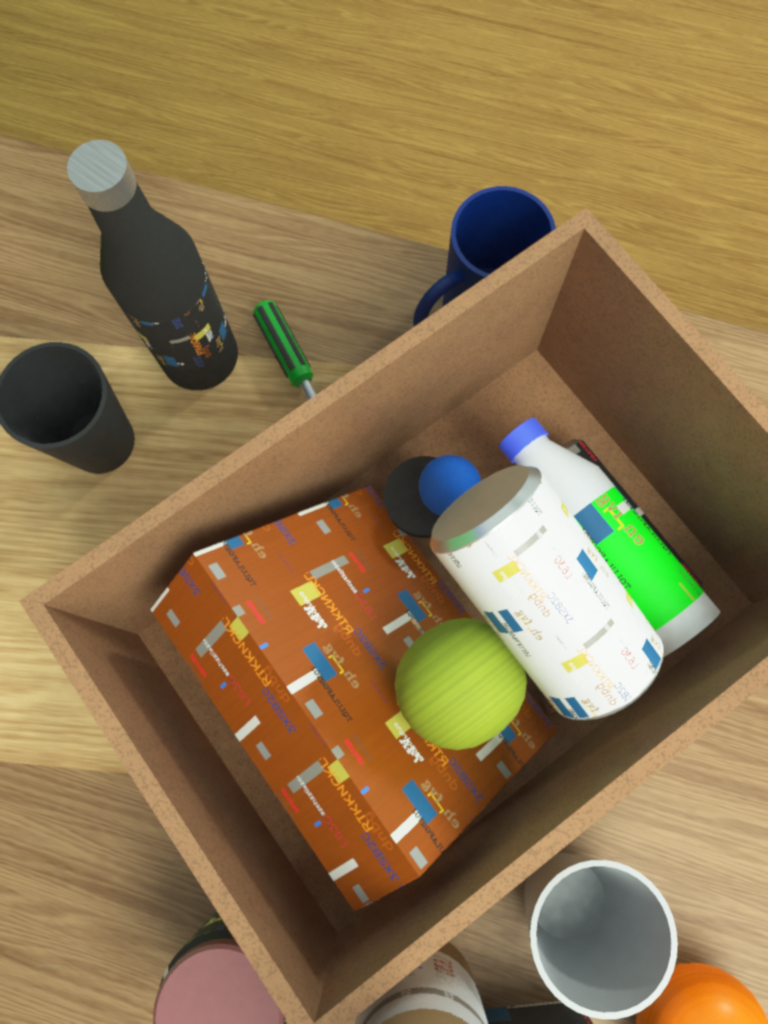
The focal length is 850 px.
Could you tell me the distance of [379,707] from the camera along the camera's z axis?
18.45 inches

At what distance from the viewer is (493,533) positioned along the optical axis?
1.283 feet

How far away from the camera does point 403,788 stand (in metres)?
0.45

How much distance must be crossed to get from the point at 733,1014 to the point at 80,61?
2029mm

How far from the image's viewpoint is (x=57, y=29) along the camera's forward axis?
6.076ft

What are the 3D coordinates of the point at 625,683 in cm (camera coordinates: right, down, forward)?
(11.8, 8.4, 41.6)

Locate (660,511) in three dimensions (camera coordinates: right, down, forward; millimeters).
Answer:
(201, 0, 618)

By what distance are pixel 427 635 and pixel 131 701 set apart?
169 millimetres

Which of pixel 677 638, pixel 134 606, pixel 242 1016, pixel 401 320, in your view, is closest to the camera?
pixel 242 1016

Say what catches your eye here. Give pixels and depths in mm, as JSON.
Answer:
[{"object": "bottle", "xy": [618, 537], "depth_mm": 512}]

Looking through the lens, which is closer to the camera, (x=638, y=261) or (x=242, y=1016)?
(x=242, y=1016)

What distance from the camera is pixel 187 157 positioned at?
177.4cm

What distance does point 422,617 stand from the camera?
53.2cm

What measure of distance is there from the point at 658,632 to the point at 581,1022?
0.780 ft

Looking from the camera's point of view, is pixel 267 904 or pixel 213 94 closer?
pixel 267 904

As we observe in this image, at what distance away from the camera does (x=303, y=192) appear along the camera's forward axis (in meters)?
1.75

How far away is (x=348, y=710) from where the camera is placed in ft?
1.49

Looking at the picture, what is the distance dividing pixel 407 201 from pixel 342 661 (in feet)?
4.80
